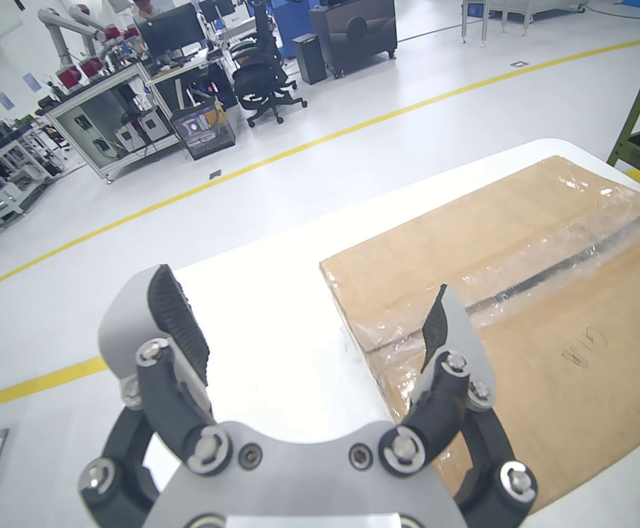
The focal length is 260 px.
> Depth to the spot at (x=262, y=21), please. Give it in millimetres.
2529 mm.
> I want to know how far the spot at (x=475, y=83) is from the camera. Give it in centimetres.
215.7 cm.
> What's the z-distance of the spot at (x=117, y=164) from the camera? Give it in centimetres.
278.7 cm.
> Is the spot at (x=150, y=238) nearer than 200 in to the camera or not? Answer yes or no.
Yes.
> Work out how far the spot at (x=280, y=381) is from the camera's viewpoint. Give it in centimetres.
37.7 cm.
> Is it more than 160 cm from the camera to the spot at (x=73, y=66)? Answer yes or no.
Yes.
